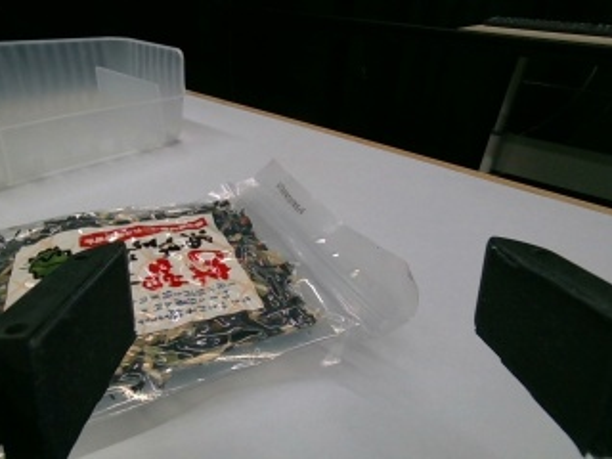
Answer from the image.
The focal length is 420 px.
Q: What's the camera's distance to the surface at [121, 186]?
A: 0.342 m from the camera.
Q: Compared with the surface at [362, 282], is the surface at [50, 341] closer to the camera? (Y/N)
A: Y.
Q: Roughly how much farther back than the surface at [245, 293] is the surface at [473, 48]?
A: 0.831 m more distance.
